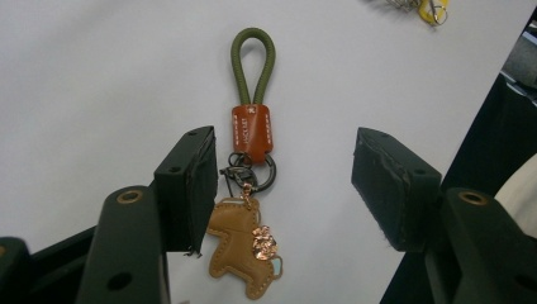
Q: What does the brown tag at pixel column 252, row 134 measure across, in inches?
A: 0.9
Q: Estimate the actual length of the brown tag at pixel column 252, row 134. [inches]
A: 1.5
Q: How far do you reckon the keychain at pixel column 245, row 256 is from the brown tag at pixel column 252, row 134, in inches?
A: 2.9
